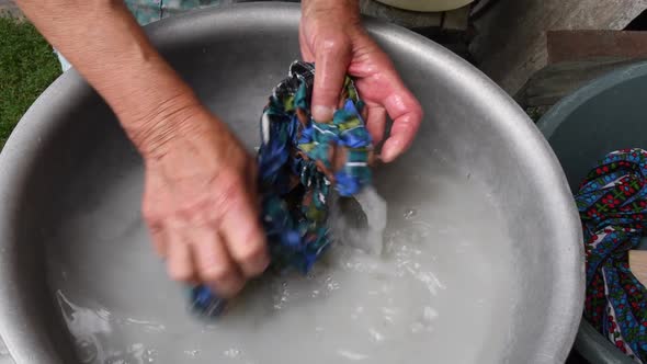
The distance from the camera to the floral patterned cloth at <303, 173> is 72 cm.
